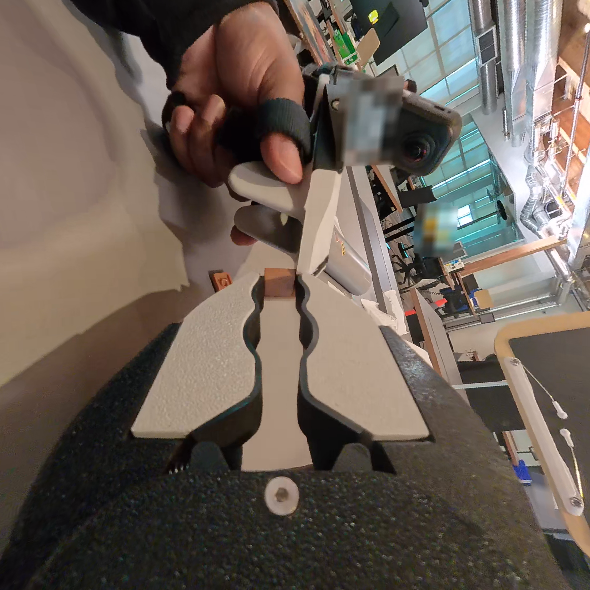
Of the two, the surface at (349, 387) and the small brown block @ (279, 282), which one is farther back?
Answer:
The small brown block @ (279, 282)
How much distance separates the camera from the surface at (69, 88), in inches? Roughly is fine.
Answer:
6in
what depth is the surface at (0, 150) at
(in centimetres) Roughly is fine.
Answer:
12cm
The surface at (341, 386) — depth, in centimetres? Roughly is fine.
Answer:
7cm
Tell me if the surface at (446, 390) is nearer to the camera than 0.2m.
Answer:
Yep
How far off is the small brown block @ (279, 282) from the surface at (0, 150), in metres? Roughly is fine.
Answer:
0.14m
